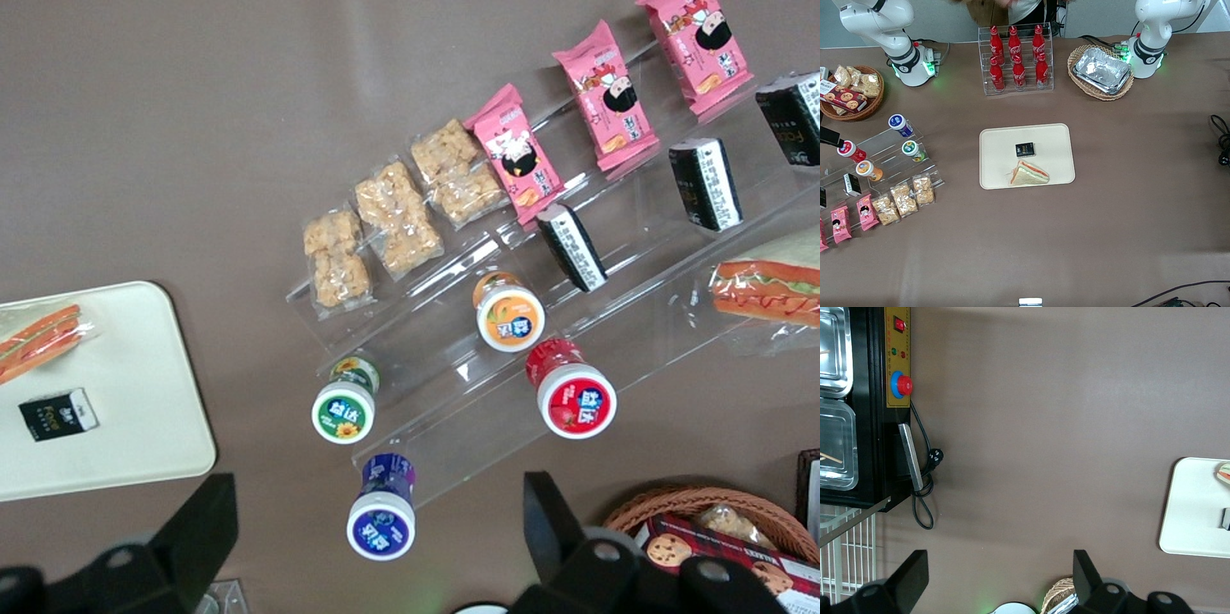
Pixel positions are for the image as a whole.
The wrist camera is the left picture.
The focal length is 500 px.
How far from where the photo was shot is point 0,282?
60.2cm

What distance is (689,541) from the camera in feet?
1.83

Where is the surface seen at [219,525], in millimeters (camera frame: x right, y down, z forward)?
(-52, 58, 129)

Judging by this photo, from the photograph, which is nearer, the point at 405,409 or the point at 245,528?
the point at 405,409

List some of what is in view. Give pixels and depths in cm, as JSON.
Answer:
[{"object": "cream tray", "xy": [130, 384], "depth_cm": 62.5}, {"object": "blue-lidded bottle", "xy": [382, 524], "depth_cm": 39.2}, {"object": "green gum", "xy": [345, 411], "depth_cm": 43.7}]

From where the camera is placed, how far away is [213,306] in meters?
0.60

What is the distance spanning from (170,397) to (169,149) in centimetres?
30.7

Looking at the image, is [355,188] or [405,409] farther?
[405,409]

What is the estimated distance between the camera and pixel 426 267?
0.57m

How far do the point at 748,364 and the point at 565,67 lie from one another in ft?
1.35

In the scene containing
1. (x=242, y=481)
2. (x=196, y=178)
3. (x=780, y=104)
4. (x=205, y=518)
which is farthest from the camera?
(x=242, y=481)

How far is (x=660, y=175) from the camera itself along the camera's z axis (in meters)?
0.53

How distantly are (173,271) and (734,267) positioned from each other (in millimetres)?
580

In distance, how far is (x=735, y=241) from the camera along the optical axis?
0.47 meters

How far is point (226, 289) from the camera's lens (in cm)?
59.2

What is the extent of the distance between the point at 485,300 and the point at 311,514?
1.412 ft

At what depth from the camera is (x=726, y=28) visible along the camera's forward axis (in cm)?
44.3

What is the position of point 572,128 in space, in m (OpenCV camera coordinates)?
(0.168, -0.191, 0.524)
